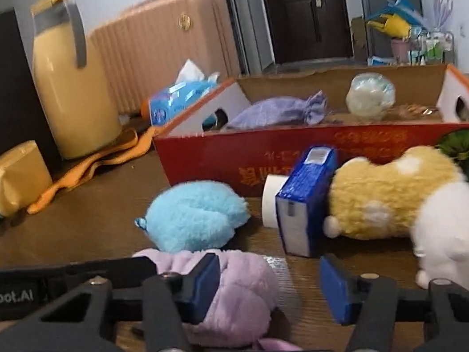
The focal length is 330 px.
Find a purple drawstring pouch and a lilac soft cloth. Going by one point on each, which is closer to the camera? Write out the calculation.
Purple drawstring pouch: at (280, 111), depth ~ 41.1 cm
Lilac soft cloth: at (246, 298), depth ~ 16.5 cm
Compare the depths: 16.5 < 41.1
Closer to the camera: lilac soft cloth
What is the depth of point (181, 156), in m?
0.316
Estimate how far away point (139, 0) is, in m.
2.552
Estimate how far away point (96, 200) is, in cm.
38.2
